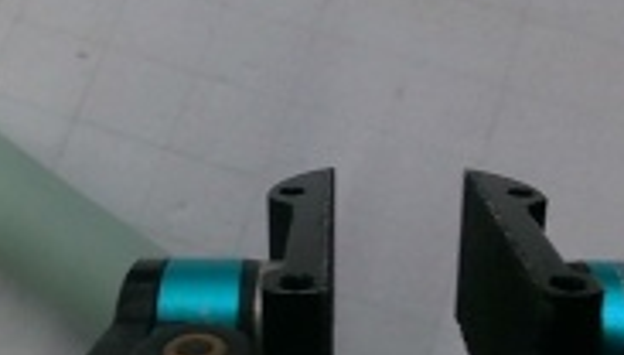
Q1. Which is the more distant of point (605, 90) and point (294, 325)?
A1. point (605, 90)

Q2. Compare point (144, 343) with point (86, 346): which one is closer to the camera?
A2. point (144, 343)

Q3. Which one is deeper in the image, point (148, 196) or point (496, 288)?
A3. point (148, 196)

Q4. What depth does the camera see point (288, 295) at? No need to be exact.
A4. 7 centimeters

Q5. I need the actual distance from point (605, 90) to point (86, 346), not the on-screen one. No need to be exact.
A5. 13 centimeters

